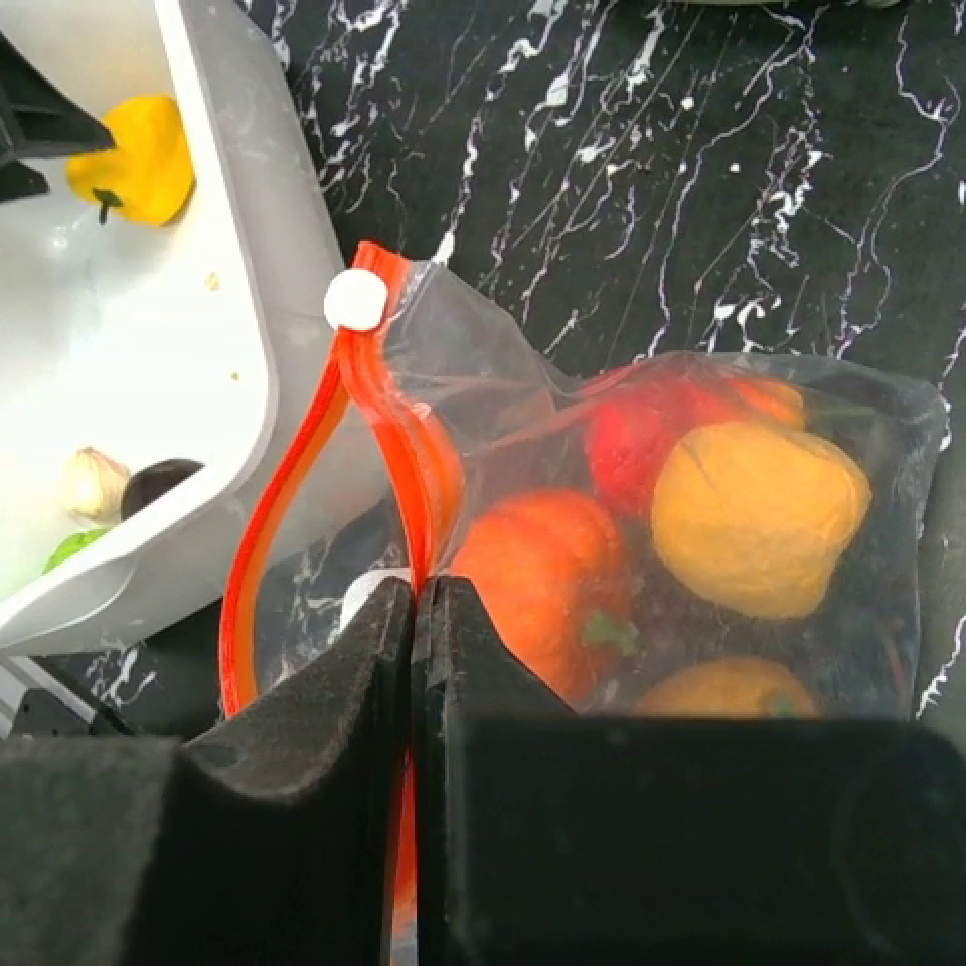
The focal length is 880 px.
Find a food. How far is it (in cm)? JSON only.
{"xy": [129, 180], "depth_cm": 60.0}
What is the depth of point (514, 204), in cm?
48.5
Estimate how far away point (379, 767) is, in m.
0.098
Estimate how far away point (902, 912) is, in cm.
2.9
